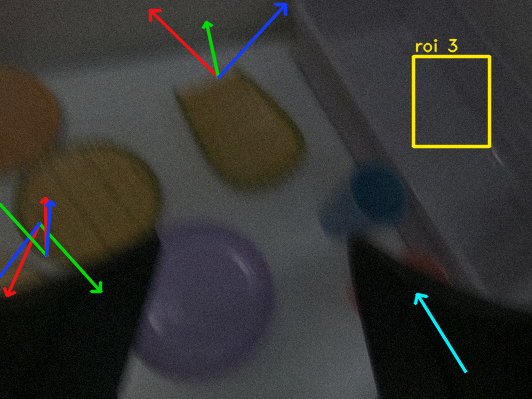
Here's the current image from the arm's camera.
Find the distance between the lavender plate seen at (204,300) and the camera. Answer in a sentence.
From the viewpoint of this photo, the lavender plate seen at (204,300) is 438 mm away.
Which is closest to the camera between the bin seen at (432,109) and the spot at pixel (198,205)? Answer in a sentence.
Checking the bin seen at (432,109) against the spot at pixel (198,205), the one with less depth is the spot at pixel (198,205).
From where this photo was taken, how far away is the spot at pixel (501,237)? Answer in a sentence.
Looking through the camera, the spot at pixel (501,237) is about 605 mm away.
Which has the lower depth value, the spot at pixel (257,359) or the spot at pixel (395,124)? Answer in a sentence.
Of the spot at pixel (257,359) and the spot at pixel (395,124), the shallower in depth is the spot at pixel (257,359).
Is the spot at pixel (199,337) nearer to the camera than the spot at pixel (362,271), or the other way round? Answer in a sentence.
For the spot at pixel (362,271) versus the spot at pixel (199,337), closer to the camera is the spot at pixel (362,271).
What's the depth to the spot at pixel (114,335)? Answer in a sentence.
From the viewpoint of this photo, the spot at pixel (114,335) is 104 mm away.
